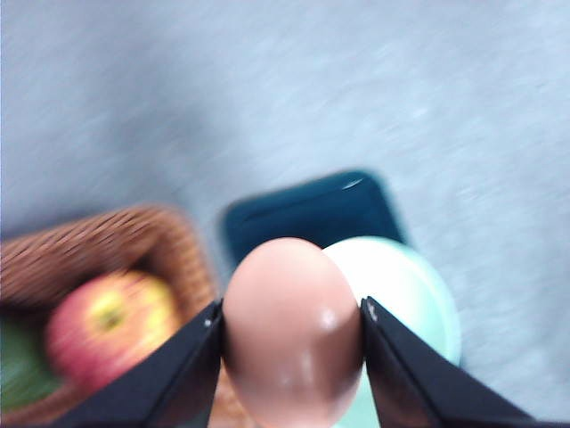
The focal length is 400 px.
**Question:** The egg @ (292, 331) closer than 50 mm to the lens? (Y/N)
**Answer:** N

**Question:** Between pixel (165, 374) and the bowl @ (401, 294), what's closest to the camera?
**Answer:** pixel (165, 374)

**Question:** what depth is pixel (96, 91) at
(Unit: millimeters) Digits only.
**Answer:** 360

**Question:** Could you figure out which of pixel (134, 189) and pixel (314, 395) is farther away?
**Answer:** pixel (134, 189)

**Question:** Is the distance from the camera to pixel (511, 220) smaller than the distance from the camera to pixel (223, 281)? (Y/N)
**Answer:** N

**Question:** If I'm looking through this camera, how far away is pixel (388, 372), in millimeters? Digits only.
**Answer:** 96

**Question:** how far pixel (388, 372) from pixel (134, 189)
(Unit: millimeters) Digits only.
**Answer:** 297

